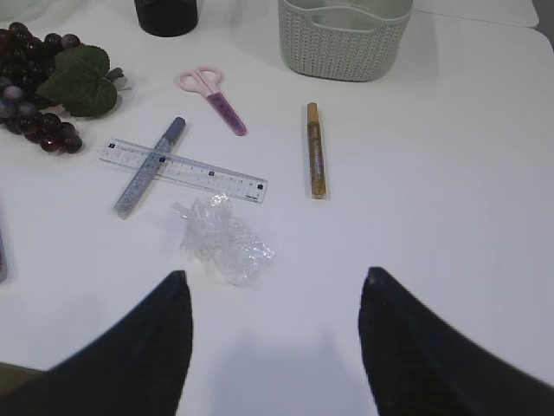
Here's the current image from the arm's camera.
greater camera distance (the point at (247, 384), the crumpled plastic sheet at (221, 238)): crumpled plastic sheet at (221, 238)
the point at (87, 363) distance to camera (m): 0.074
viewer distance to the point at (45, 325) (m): 0.331
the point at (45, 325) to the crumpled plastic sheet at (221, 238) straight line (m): 0.152
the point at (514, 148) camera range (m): 0.478
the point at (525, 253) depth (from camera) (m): 0.397
